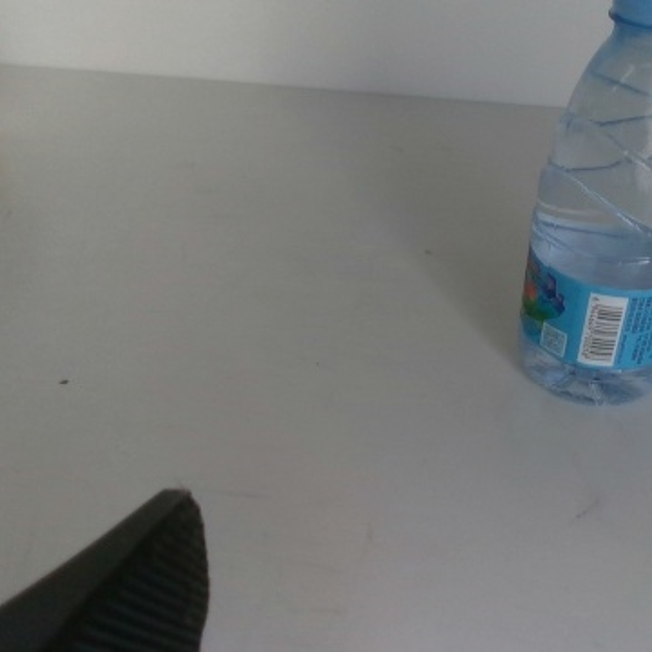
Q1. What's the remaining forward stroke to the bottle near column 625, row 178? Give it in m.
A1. 0.178 meters

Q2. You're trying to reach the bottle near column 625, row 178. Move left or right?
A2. right

